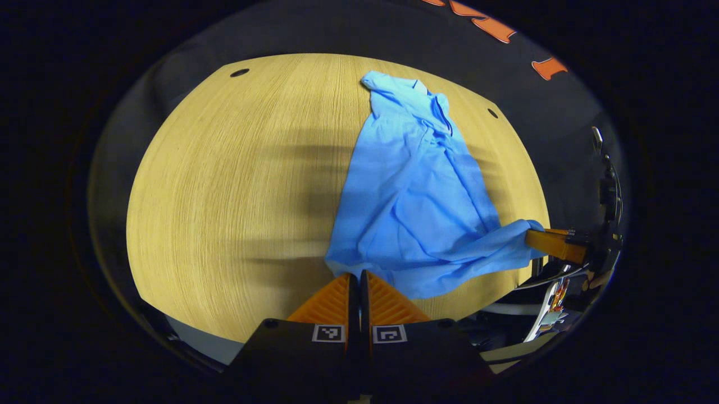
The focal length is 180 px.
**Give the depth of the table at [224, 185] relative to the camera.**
7.6 in.

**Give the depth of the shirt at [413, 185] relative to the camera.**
9.8 in.

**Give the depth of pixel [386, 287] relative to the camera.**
4.6 in.

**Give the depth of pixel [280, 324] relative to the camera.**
2.5 in.

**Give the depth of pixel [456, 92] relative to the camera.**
16.9 in.

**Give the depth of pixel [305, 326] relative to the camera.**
2.6 in.

